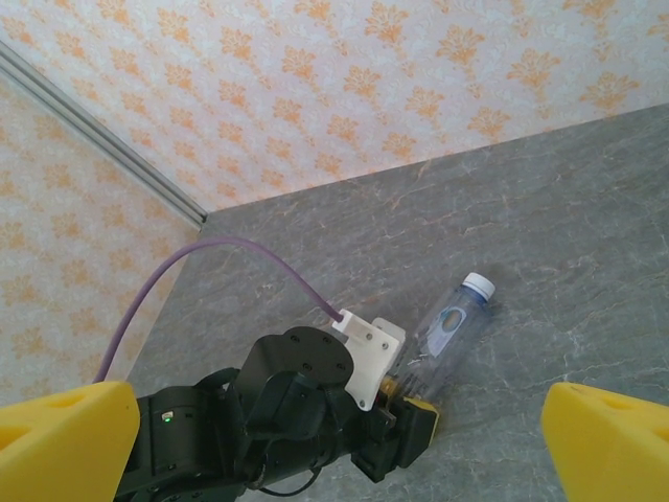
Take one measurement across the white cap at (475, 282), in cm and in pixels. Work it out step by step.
Physical size ≈ 3.4 cm
Opposite edges: (466, 276), (493, 294)
Size in the image = √((493 - 466)² + (294 - 276)²) = 32 px
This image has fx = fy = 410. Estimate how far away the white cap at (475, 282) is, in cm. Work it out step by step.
Depth = focal length × physical size / size in the image = 410 × 3.4 / 32 = 43.6 cm
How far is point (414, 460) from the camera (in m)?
0.377
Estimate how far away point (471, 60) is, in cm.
50.9
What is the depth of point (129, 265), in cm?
87.6
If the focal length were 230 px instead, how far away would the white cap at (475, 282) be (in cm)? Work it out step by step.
Depth = focal length × physical size / size in the image = 230 × 3.4 / 32 = 24.4 cm
